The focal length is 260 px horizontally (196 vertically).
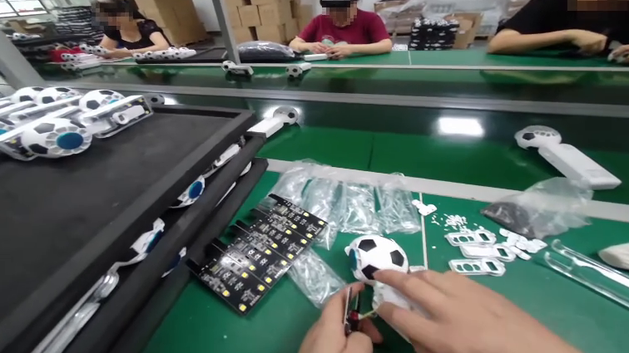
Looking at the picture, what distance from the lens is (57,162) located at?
311mm

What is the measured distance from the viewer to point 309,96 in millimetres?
1371

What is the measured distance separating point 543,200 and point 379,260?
26.8cm

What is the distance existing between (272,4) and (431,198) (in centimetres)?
501.8

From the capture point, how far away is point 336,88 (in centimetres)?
155.0

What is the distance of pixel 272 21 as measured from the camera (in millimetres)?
3726

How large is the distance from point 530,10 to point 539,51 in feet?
0.808

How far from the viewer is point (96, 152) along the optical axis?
1.062 feet

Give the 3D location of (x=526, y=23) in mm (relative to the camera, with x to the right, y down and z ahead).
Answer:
(941, -897, 1055)

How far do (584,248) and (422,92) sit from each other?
148.2 centimetres

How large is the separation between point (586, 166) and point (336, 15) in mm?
1225

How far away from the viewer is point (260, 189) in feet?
1.552

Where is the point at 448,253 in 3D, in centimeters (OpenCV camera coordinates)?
(16.5, 12.2, 37.6)

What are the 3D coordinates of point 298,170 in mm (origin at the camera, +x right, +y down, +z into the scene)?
(-28, -15, 470)

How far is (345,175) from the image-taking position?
470mm

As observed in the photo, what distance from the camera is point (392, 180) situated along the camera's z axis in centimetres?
45.9

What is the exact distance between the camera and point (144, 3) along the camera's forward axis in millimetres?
3918

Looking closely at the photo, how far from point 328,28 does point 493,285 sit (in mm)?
1526
